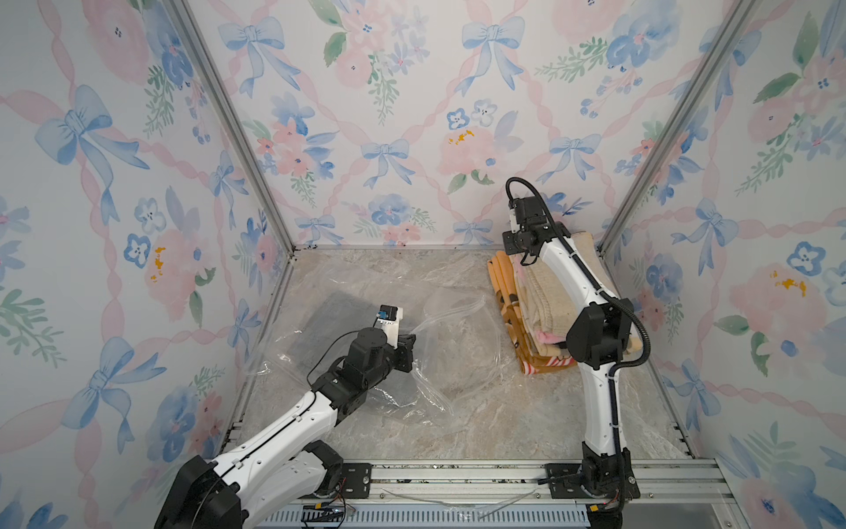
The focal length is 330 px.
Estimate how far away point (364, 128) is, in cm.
93.8
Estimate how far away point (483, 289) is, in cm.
111.5
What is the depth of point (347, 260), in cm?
119.8
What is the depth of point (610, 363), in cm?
63.0
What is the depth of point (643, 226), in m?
1.06
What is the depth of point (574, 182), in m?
1.06
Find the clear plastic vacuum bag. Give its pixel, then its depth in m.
(458, 340), 0.995 m
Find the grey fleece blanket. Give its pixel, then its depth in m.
(328, 318), 0.989 m
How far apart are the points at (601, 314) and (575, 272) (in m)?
0.10
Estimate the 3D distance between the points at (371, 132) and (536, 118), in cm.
46.6
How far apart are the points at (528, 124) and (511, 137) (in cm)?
5.5
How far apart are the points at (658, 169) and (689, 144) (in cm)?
11.1
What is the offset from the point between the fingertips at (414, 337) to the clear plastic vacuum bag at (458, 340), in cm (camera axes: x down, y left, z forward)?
4.0, -12.7, 18.2
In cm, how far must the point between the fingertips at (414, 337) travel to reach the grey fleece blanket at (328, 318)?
32.1
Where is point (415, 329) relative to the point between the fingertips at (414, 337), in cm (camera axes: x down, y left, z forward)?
-2.2, -0.3, -1.7
